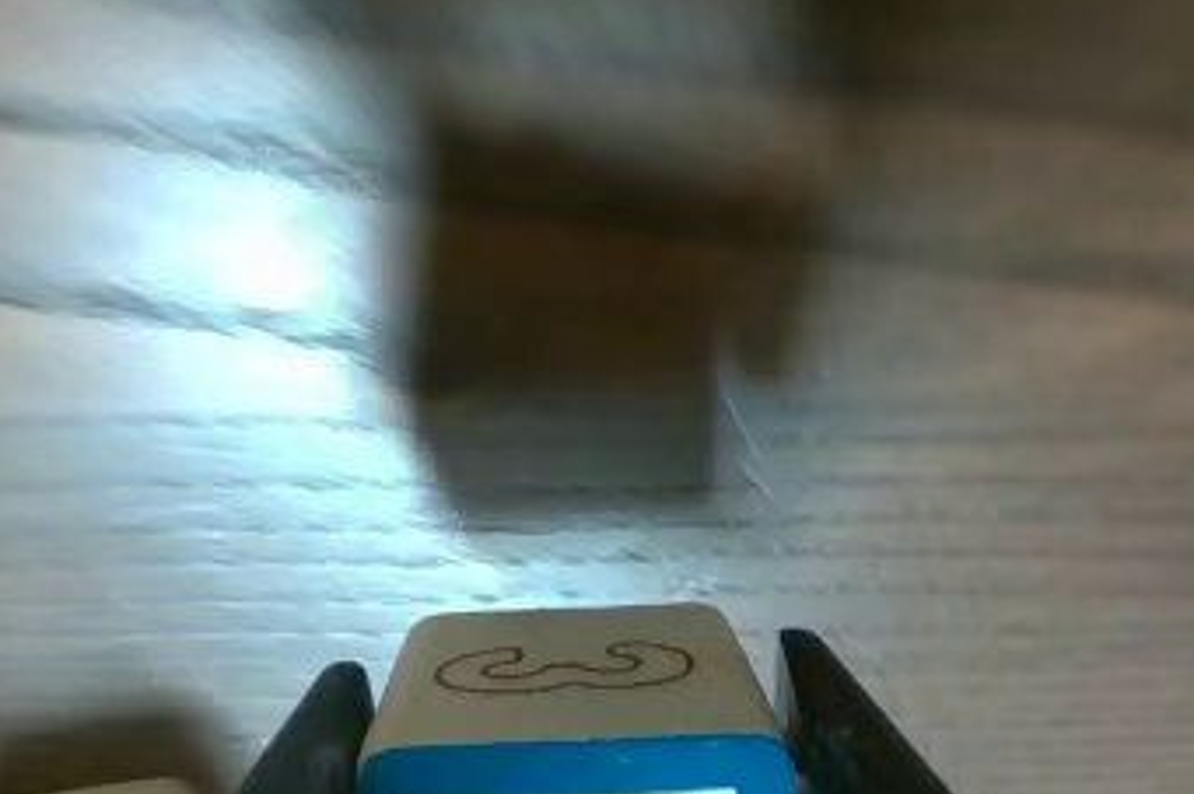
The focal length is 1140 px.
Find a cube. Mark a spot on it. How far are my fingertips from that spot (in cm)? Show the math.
Where the fingertips would meet: pixel (536, 740), depth ~ 9.5 cm
Cube: pixel (575, 764), depth ~ 7.1 cm
Forward = object depth - fingertip depth = 7.1 - 9.5 = -2.4 cm
Right of the fingertips ~ 0.3 cm
Down from the fingertips ~ -0.7 cm
Straight-line distance = sqrt(forward**2 + right**2 + down**2) = sqrt((-2.4)**2 + 0.3**2 + (-0.7)**2) = 2.5 cm
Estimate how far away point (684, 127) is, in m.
0.089
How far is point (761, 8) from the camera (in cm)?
8.4
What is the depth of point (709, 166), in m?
0.092
